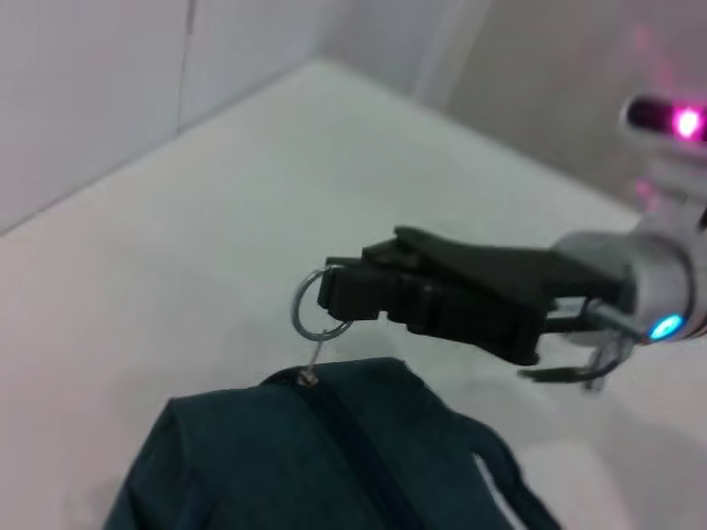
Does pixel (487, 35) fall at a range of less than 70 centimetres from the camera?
no

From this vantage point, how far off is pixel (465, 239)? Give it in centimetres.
62.8 centimetres, roughly.

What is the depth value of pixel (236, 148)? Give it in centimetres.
That's 62.8 centimetres.

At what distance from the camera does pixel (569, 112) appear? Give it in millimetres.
Roughly 1290 millimetres from the viewpoint.

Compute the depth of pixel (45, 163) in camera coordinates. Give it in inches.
About 18.9 inches.

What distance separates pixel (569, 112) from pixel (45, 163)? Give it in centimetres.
Roughly 105.3 centimetres in a straight line.

